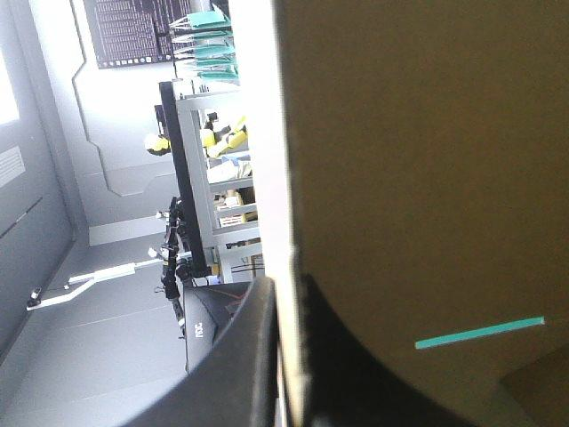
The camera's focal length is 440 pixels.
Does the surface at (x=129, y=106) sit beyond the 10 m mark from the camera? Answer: no
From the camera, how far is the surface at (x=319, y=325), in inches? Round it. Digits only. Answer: 3
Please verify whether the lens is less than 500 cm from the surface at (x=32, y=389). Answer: yes
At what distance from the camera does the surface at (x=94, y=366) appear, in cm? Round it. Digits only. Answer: 335
